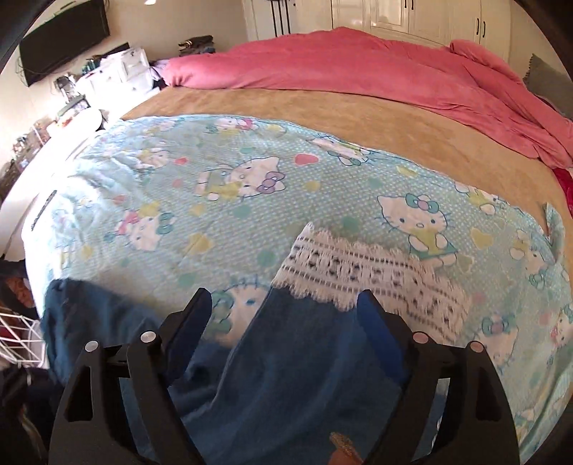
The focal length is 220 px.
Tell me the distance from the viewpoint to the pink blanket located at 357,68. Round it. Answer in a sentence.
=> It's 43 cm away.
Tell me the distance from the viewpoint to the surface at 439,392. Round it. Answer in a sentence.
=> It's 12 cm away.
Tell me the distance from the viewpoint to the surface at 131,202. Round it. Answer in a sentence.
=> It's 30 cm away.
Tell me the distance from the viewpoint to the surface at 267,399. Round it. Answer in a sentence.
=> It's 13 cm away.
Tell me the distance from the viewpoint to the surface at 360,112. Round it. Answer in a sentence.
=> It's 39 cm away.
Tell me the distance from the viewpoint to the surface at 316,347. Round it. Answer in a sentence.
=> It's 15 cm away.
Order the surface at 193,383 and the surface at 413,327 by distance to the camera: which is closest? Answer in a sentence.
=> The surface at 193,383 is nearer.
